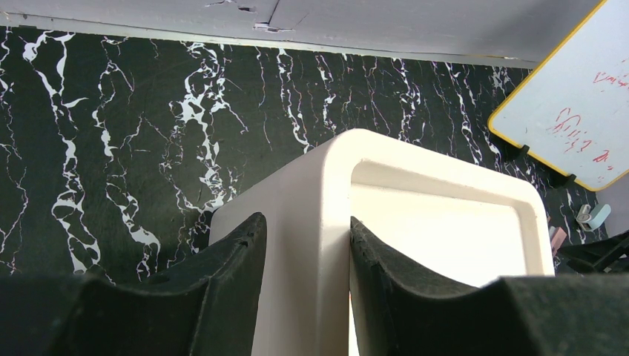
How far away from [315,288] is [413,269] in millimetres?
42

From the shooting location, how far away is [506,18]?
540 millimetres

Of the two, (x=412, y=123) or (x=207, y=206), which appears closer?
(x=207, y=206)

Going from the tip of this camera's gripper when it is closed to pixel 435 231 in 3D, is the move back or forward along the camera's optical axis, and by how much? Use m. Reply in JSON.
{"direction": "forward", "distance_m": 0.042}

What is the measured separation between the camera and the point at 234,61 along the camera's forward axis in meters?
0.42

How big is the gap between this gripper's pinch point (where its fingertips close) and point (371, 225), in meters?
0.04

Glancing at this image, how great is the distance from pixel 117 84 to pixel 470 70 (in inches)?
23.90

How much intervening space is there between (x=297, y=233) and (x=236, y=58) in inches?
13.95

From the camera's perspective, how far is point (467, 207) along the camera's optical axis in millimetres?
207

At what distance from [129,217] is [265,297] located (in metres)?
0.25

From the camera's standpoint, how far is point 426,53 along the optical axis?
578 millimetres

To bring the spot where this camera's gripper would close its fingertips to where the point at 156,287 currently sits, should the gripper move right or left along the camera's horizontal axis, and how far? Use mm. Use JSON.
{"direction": "left", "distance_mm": 29}

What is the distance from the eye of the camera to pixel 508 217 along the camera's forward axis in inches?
8.82

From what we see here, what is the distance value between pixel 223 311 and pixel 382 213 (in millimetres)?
116

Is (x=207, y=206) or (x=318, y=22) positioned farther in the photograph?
(x=318, y=22)

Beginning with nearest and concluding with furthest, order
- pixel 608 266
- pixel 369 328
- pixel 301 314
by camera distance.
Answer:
pixel 369 328 < pixel 301 314 < pixel 608 266

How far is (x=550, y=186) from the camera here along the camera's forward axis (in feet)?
2.17

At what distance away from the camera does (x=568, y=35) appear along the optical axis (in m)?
0.48

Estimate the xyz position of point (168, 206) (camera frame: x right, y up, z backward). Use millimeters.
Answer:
(-155, -28, -351)

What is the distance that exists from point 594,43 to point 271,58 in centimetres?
49.8

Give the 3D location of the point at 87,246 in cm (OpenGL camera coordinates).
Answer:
(-21.8, -6.4, -31.3)

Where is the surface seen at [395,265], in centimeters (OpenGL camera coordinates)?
(2.3, -2.3, -8.6)

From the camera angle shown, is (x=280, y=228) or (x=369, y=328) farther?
(x=280, y=228)

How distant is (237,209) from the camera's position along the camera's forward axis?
220mm

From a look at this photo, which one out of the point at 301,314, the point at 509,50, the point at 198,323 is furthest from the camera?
the point at 509,50

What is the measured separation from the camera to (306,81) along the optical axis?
0.46 m

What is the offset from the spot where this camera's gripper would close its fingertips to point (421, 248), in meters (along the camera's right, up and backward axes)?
(0.068, -0.021, -0.035)
